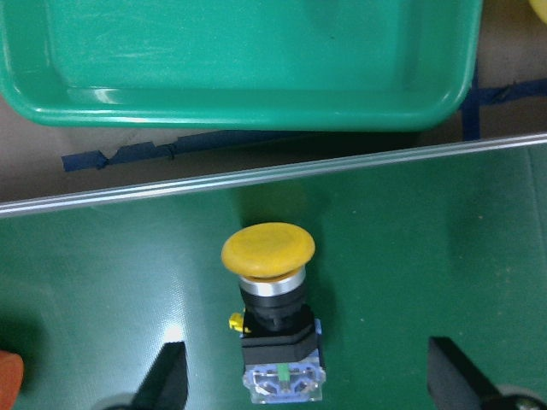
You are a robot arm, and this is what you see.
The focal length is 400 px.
jaw alignment to the yellow button near (270, 249) (cm; count right and up as positive) = [-1.4, 3.7]
the yellow button near (270, 249) axial distance ahead of gripper (cm) = 1.4
